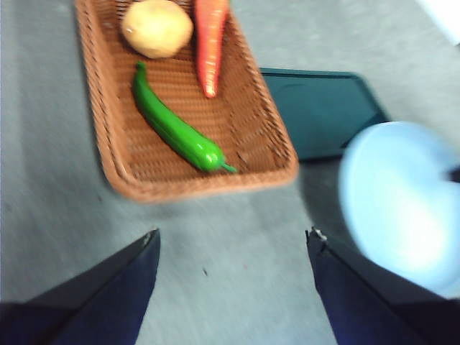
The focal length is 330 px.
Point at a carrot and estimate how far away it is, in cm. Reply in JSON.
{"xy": [209, 43], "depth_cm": 41.0}
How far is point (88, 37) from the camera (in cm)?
32.4
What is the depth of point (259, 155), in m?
0.381
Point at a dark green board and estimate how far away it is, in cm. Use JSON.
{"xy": [320, 107], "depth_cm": 50.8}
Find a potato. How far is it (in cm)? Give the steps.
Pixel: (157, 26)
Opposite edges: (121, 29), (192, 29)
Size in the image = 192 - 121 = 71 px
Real size ~ 8.6 cm
Depth = focal length * real size / size in the image = 330 * 8.6 / 71 = 40.0 cm
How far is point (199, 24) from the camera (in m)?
0.414
